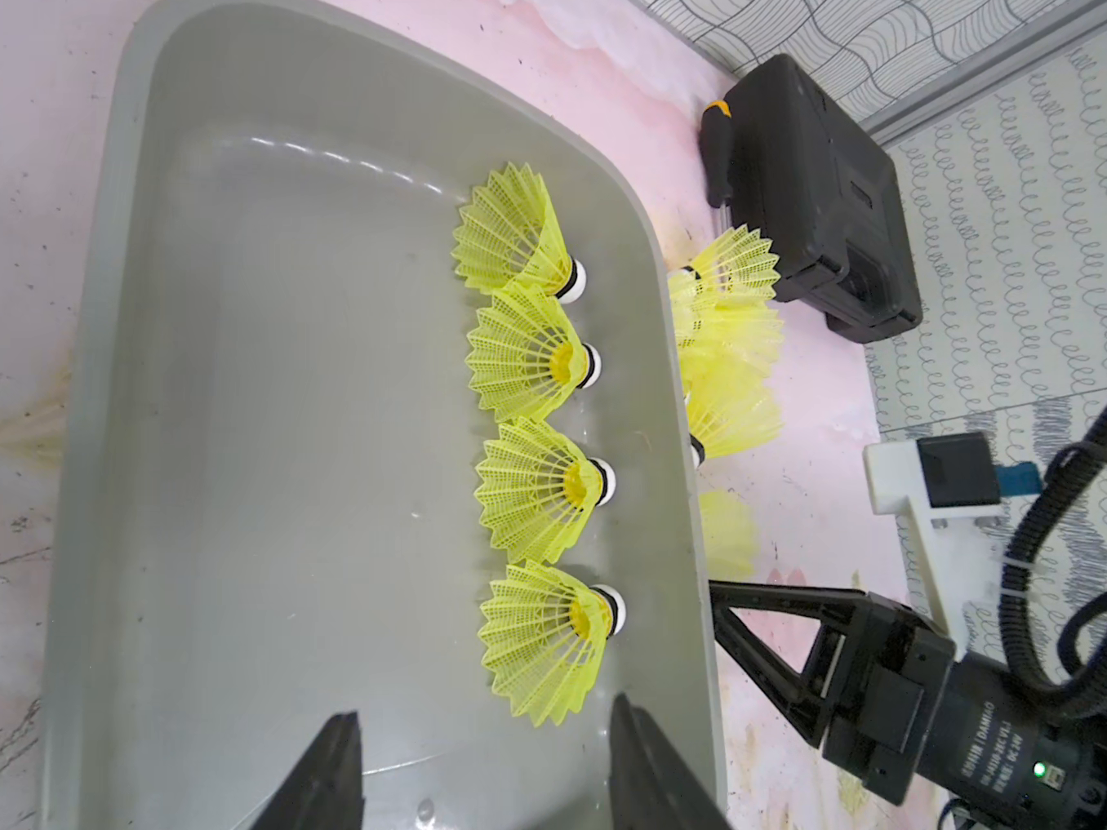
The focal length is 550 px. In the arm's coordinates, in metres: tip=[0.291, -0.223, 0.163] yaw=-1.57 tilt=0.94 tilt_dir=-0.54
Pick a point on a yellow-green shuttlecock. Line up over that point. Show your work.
Yellow-green shuttlecock: at (557, 618)
Spot straight below the gripper: (269, 674)
Gap right in the image ≈ 0.132 m
Gap up in the image ≈ 0.019 m
Image right, in the arm's axes = (cos(yaw), sin(yaw)) = (cos(-1.57), sin(-1.57)) = (0.001, -1.000)
Image up, in the arm's axes = (-sin(yaw), cos(yaw)) = (1.000, 0.001)
Move = gap right × image right + gap up × image up = 0.132 × (0.001, -1.000) + 0.019 × (1.000, 0.001) = (0.019, -0.132) m
Target = tip + move = (0.291, -0.223) + (0.019, -0.132) = (0.310, -0.355) m
Distance to move = √(0.019² + (-0.132)²) = 0.133 m
Lined up before moving (within 0.02 m)? 0.133 ≥ 0.02, so no
